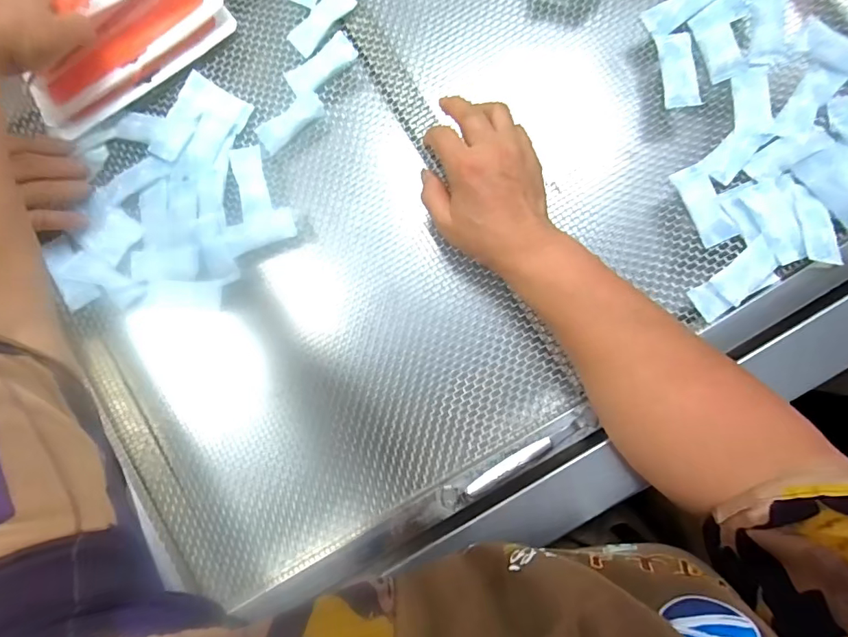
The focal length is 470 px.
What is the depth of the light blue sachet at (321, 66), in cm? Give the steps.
Edges: (292, 90), (351, 43)
Actual size ≈ 7.1 cm
Size in pixels = √((351 - 292)² + (90 - 43)²) = 75 px
Depth = focal length × actual size / size in pixels = 470 × 7.1 / 75 = 44.5 cm
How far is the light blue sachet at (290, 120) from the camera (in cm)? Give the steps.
Edges: (260, 145), (319, 99)
Actual size ≈ 7.0 cm
Size in pixels = √((319 - 260)² + (145 - 99)²) = 75 px
Depth = focal length × actual size / size in pixels = 470 × 7.0 / 75 = 43.9 cm
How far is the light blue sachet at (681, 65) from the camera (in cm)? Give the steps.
Edges: (672, 34), (684, 107)
Actual size ≈ 6.4 cm
Size in pixels = √((684 - 672)² + (107 - 34)²) = 74 px
Depth = focal length × actual size / size in pixels = 470 × 6.4 / 74 = 40.6 cm
